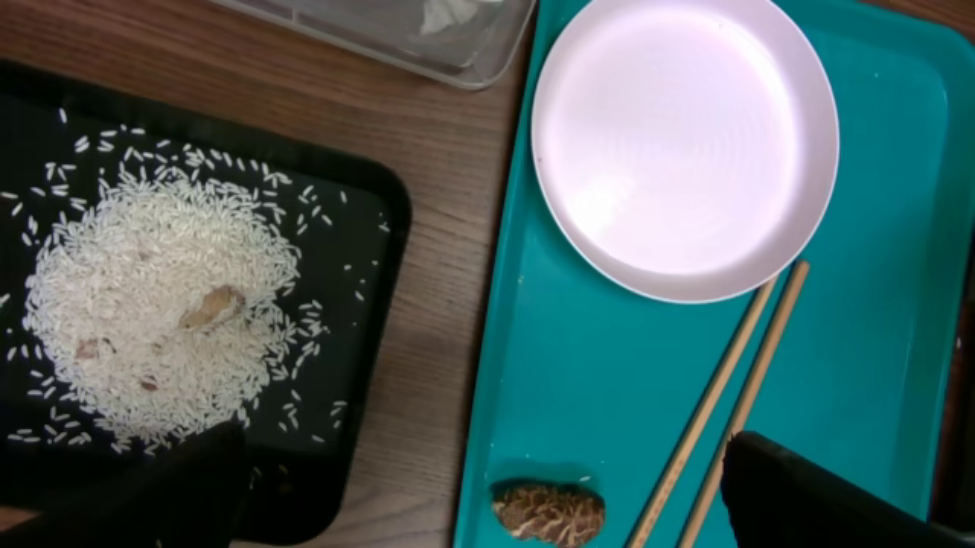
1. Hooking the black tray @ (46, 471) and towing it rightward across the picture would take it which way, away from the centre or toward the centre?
toward the centre
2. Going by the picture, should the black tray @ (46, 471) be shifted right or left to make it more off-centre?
left
